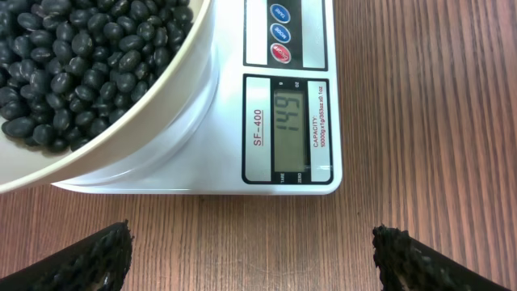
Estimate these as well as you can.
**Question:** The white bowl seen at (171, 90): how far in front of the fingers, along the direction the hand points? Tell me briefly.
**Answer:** Estimated 1.1 centimeters.

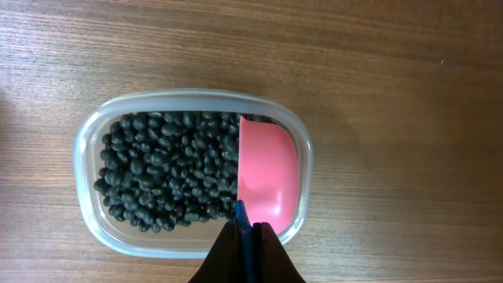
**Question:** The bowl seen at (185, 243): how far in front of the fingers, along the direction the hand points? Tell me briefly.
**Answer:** Estimated 7.3 centimeters.

